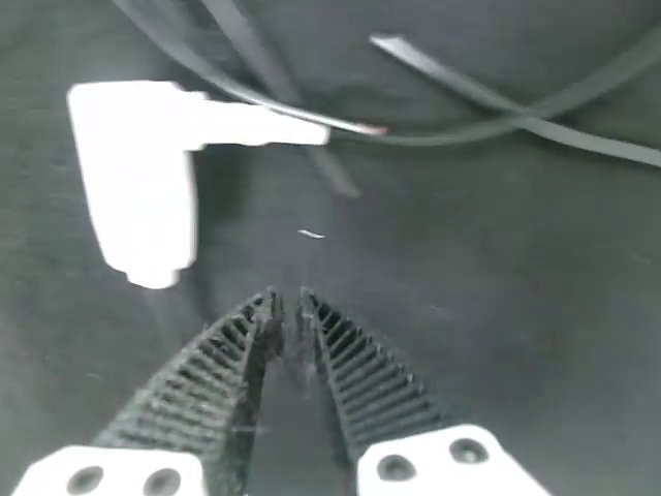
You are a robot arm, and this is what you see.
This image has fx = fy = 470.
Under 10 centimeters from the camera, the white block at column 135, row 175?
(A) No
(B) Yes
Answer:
A
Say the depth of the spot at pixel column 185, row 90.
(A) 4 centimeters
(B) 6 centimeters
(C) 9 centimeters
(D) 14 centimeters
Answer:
D
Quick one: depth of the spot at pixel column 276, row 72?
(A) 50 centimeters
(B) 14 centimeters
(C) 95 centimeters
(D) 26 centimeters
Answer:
B
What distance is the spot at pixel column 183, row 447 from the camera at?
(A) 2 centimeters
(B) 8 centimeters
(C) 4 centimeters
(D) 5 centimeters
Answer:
B
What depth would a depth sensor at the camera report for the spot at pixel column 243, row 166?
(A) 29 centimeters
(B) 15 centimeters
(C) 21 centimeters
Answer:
B
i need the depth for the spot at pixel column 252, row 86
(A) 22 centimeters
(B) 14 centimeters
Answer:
B
